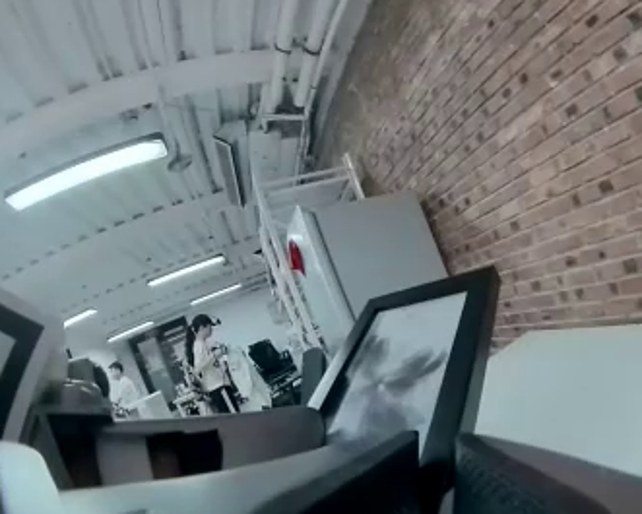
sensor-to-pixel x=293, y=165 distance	2.87 metres
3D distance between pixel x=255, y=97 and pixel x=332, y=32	1.07 metres
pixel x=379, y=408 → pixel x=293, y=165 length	2.91 metres
